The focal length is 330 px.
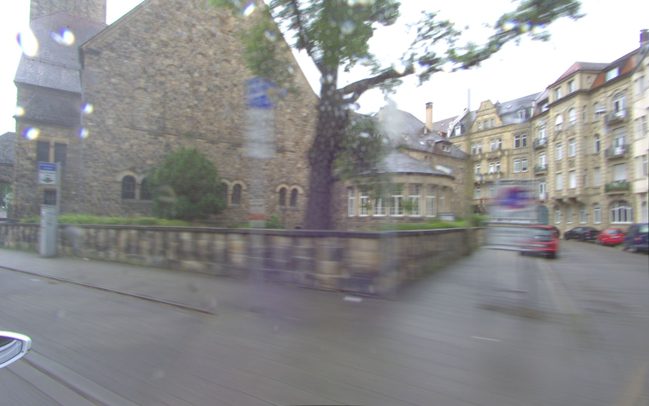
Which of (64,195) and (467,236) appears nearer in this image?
(467,236)

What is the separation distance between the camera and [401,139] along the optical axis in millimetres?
6135

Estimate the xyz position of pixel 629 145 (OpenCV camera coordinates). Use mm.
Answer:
(31017, -6195, 33748)

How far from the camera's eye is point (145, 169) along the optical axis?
818 inches

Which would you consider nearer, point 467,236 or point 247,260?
point 247,260

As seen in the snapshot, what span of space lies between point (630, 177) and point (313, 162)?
38.3m

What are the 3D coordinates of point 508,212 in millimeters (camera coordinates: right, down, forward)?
(3067, 48, 5546)

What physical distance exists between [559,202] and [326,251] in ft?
154

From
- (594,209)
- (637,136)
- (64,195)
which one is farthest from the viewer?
(594,209)

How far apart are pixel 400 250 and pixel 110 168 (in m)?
19.4

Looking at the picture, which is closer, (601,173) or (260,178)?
(260,178)

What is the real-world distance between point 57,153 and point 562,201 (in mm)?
51869

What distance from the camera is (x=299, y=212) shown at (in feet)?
88.9

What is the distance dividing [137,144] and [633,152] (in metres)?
44.5

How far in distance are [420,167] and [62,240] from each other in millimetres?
23589

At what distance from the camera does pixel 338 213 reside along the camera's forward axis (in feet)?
99.8

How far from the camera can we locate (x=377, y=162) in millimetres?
13360

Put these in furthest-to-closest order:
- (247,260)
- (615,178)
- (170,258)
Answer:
(615,178), (170,258), (247,260)

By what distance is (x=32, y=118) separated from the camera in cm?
1938

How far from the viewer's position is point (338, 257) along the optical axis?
20.4 ft

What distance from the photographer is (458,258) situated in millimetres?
13020

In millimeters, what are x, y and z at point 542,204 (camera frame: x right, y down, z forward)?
(3466, -75, 5290)

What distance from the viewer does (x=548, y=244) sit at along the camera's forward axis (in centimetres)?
1600
